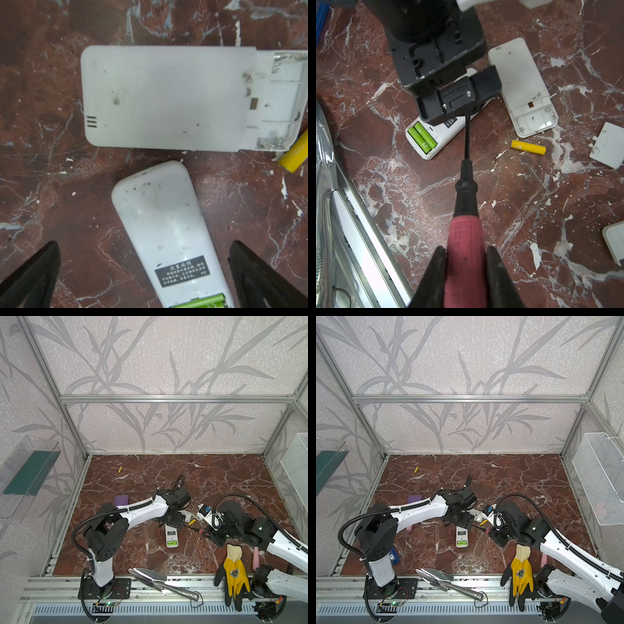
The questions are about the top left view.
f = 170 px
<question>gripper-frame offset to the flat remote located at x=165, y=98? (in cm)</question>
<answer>right by 1.3, up by 7.0, forward by 3.7</answer>
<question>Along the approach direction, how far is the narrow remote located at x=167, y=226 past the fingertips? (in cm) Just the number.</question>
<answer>2.3</answer>
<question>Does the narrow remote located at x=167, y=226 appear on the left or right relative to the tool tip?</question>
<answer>right</answer>
